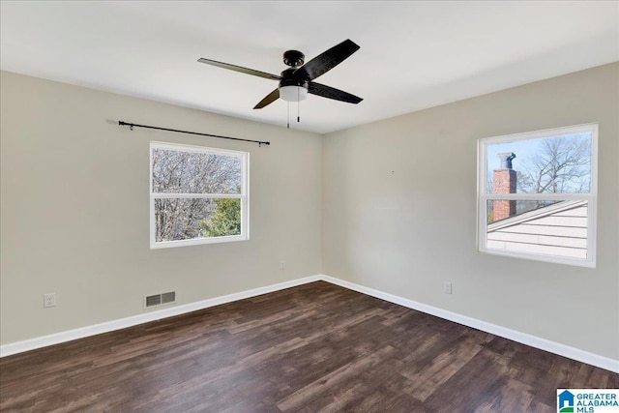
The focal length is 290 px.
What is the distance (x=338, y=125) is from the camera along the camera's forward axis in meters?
4.29

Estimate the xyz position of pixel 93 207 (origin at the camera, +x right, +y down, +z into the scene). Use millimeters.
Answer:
(-2200, 10, 2900)

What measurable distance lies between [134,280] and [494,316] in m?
3.87

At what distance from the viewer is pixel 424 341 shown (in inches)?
110

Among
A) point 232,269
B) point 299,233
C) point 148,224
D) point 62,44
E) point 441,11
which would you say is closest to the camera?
point 441,11

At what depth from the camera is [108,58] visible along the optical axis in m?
2.28

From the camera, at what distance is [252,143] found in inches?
160

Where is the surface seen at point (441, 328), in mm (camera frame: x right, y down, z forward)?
(1430, 1320, 3088)

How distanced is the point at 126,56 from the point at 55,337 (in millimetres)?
2646

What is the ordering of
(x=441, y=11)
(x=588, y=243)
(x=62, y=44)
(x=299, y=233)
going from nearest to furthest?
(x=441, y=11), (x=62, y=44), (x=588, y=243), (x=299, y=233)

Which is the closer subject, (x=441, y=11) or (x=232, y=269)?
(x=441, y=11)

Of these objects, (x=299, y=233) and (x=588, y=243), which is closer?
(x=588, y=243)

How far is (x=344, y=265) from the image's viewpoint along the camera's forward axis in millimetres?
4594

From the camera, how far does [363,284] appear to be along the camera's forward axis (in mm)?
4305

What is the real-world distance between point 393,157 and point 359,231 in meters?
1.22

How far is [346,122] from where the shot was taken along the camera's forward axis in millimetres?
4133

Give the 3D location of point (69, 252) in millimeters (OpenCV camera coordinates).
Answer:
(-2348, 454, 2785)

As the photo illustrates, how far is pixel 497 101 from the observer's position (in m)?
2.95

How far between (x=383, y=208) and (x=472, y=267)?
133 centimetres

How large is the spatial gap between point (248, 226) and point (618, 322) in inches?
152

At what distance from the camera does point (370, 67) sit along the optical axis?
2.41 meters

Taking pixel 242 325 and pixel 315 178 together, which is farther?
pixel 315 178

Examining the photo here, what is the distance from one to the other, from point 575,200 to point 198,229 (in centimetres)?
399
